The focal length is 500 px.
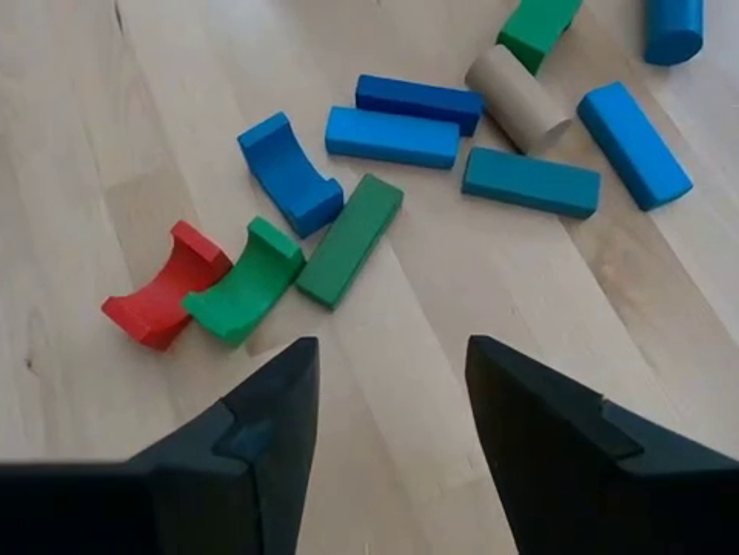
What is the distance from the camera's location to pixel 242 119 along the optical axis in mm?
306

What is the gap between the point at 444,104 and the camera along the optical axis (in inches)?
11.19

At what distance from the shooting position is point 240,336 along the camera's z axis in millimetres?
256

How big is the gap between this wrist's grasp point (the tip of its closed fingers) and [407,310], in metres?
0.16

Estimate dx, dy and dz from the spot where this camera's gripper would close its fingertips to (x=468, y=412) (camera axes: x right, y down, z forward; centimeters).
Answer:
(4.4, 5.0, 14.5)

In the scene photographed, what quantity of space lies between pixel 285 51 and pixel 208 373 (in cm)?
20.9

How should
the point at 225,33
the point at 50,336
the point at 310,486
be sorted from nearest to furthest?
the point at 310,486 → the point at 50,336 → the point at 225,33

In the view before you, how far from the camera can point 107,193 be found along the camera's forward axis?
0.29m

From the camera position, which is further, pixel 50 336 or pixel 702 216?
pixel 702 216

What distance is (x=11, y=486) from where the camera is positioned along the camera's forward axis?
0.03 meters

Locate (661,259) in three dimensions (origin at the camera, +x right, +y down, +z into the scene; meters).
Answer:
(0.160, -0.010, 0.280)

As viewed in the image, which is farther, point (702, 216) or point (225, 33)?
point (225, 33)

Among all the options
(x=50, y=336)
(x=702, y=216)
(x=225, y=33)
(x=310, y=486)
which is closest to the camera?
(x=310, y=486)

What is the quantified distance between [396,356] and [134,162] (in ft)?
0.64

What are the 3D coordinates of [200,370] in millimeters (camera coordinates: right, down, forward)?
(-89, 49, 260)

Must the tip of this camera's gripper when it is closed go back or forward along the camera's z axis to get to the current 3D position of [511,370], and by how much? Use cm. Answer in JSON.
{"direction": "back", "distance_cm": 2.2}

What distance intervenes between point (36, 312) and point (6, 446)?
0.233 ft

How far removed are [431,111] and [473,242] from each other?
0.259ft

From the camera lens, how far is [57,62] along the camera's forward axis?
317 mm

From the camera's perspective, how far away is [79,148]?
299mm

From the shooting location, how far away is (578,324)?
0.27m

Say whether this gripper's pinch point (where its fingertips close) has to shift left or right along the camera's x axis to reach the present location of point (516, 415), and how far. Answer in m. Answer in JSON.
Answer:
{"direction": "right", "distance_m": 0.020}

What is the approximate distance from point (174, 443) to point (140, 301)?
210 mm

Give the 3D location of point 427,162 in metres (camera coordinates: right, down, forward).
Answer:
(0.033, -0.067, 0.292)

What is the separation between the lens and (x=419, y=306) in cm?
27.1

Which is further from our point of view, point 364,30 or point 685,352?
point 364,30
